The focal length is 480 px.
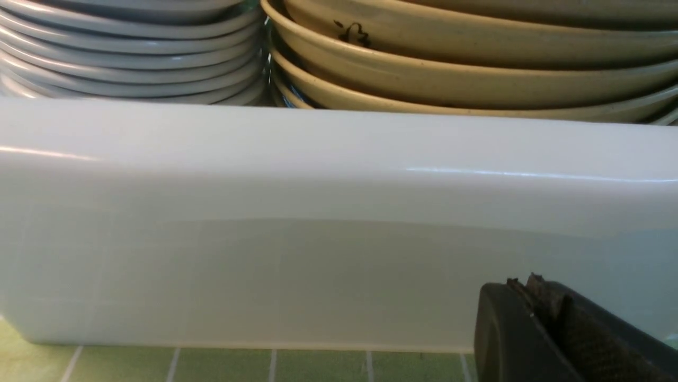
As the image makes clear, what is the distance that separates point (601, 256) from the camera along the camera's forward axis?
165 mm

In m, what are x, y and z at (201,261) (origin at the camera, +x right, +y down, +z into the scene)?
(-0.048, 0.022, 0.164)

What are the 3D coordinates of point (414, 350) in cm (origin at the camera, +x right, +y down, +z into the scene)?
(3.5, 7.3, 22.7)

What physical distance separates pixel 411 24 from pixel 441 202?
68 millimetres

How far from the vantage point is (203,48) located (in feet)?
0.649

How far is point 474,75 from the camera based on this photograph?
177 mm

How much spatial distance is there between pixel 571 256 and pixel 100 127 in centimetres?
15.3

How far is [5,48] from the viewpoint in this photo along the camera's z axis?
19.8 cm

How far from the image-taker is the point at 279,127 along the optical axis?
0.138 meters

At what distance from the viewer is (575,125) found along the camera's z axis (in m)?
0.157

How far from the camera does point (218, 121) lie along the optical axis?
13.7cm

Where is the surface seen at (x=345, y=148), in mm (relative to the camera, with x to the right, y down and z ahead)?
(1, -14, 134)

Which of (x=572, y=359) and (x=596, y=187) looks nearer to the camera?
(x=572, y=359)

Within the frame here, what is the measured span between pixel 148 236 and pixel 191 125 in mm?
42

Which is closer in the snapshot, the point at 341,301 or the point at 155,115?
the point at 155,115

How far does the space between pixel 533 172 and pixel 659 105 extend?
109 millimetres

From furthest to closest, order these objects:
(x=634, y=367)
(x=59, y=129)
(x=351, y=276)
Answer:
(x=351, y=276) > (x=59, y=129) > (x=634, y=367)

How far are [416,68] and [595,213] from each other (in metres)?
0.079

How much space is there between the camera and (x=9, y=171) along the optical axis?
129mm

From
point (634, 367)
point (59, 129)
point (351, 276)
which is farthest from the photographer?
point (351, 276)

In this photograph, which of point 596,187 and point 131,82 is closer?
point 596,187

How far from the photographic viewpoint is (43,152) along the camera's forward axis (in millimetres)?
126

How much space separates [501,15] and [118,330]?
0.643 ft
